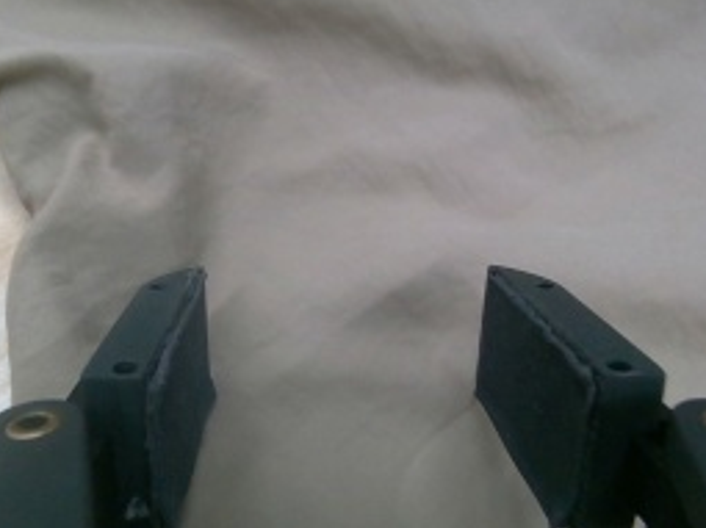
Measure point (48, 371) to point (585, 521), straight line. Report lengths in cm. About 7.7 cm
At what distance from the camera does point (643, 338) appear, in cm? About 11.9 cm
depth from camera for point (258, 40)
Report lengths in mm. About 136 mm
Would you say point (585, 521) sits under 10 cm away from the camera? Yes
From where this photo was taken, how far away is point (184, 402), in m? About 0.078 m
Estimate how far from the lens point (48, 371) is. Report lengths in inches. About 3.5 in
